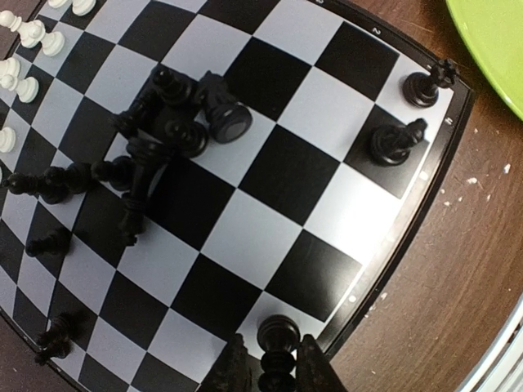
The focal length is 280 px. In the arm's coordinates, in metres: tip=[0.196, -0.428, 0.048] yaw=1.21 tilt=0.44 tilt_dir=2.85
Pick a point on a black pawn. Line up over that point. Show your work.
Black pawn: pixel (279, 332)
Going straight down, the gripper lands at: (271, 347)
Gap right in the picture ≈ 0.003 m
Gap up in the picture ≈ 0.004 m
Picture right, in the arm's axes = (cos(yaw), sin(yaw)) = (cos(1.21), sin(1.21)) = (0.353, 0.936)
Picture up, in the arm's axes = (-sin(yaw), cos(yaw)) = (-0.936, 0.353)
Move = gap right × picture right + gap up × picture up = 0.003 × (0.353, 0.936) + 0.004 × (-0.936, 0.353) = (-0.003, 0.004) m
Goal = tip + move = (0.196, -0.428) + (-0.003, 0.004) = (0.193, -0.424) m
Length of the move = √((-0.003)² + 0.004²) = 0.005 m
Lined up before the move (within 0.02 m)? 0.005 < 0.02, so yes
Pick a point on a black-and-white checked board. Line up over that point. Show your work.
Black-and-white checked board: pixel (283, 222)
Going straight down, the gripper lands at: (271, 347)
Gap right in the picture ≈ 0.004 m
Gap up in the picture ≈ 0.045 m
Picture right, in the arm's axes = (cos(yaw), sin(yaw)) = (cos(1.21), sin(1.21)) = (0.353, 0.936)
Picture up, in the arm's axes = (-sin(yaw), cos(yaw)) = (-0.936, 0.353)
Move = gap right × picture right + gap up × picture up = 0.004 × (0.353, 0.936) + 0.045 × (-0.936, 0.353) = (-0.041, 0.020) m
Goal = tip + move = (0.196, -0.428) + (-0.041, 0.020) = (0.155, -0.408) m
Length of the move = √((-0.041)² + 0.020²) = 0.046 m
Lined up before the move (within 0.02 m)? 0.046 ≥ 0.02, so no
